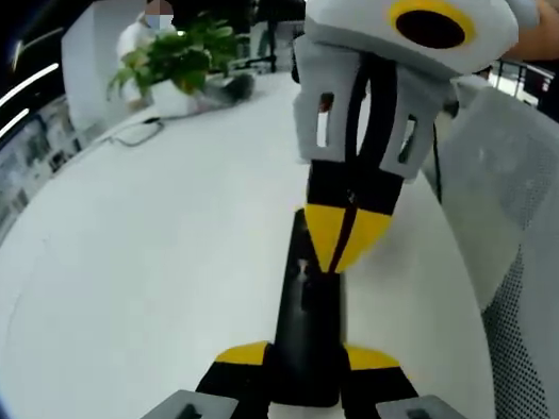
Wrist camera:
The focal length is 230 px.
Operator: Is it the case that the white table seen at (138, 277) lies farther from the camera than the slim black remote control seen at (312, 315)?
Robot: yes
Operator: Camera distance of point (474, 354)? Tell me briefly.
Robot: The z-distance from the camera to point (474, 354) is 8 cm.
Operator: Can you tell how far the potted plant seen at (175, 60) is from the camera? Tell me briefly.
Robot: In camera coordinates, the potted plant seen at (175, 60) has a depth of 43 cm.
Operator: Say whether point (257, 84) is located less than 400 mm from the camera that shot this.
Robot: no
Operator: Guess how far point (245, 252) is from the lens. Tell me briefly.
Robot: The range from the camera to point (245, 252) is 18 cm.
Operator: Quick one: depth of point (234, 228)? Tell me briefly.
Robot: The estimated depth of point (234, 228) from the camera is 20 cm.
